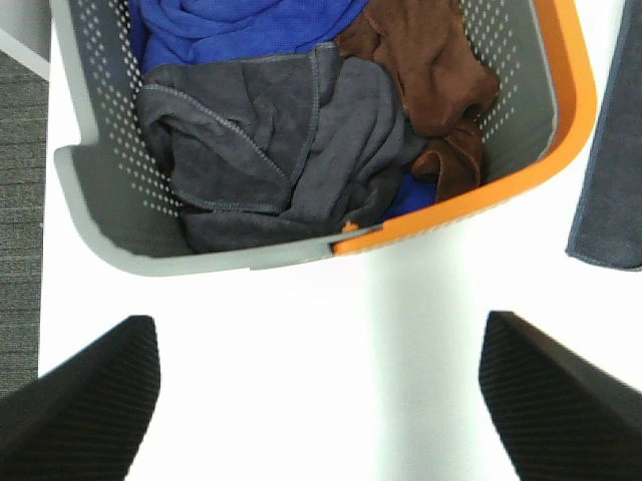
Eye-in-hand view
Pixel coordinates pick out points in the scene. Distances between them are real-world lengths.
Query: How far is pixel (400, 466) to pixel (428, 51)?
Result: 12.6 inches
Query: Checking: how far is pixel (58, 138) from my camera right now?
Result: 18.0 inches
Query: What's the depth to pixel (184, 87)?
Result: 14.7 inches
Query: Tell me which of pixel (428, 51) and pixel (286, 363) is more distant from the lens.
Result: pixel (286, 363)
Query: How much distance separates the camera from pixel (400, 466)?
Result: 15.6 inches
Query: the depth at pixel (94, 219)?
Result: 9.6 inches
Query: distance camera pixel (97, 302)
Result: 17.1 inches
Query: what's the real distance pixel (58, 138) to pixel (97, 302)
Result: 6.1 inches
